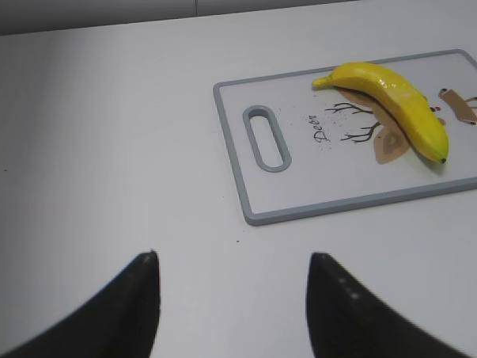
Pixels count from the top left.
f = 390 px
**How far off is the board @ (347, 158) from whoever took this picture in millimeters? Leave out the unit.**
438

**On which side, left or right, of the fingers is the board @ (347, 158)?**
right

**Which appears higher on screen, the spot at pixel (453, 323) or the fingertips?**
the fingertips

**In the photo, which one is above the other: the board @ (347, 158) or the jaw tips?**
the board @ (347, 158)

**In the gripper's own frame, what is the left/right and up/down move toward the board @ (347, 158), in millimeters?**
right 133, then down 60

